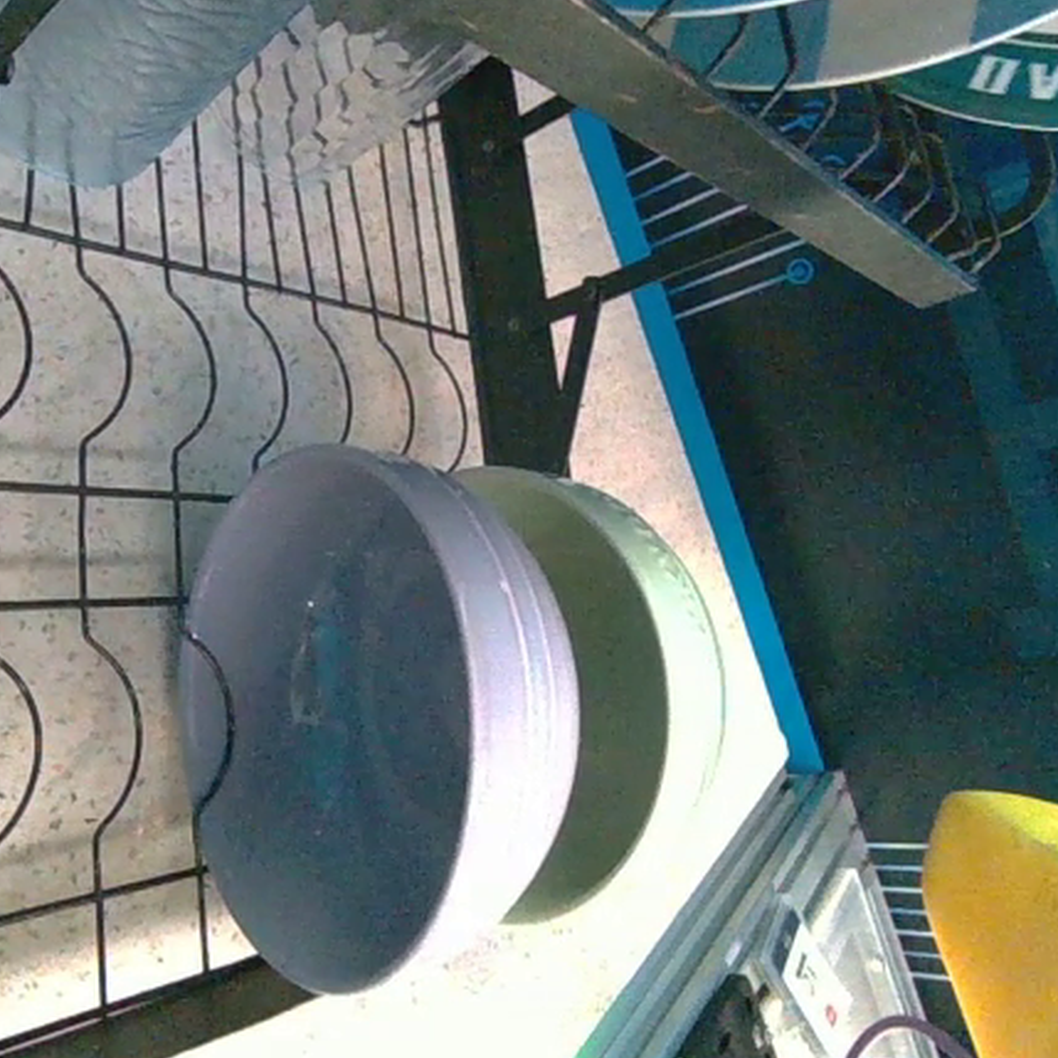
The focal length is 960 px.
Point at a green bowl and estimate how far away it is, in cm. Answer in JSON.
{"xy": [652, 679], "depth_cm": 28.2}
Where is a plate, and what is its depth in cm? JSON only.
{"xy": [940, 8], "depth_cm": 18.5}
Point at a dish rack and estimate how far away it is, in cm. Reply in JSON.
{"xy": [43, 482], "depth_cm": 33.1}
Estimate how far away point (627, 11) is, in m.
0.180
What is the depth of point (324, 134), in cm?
41.8
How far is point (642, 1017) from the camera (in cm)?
50.0
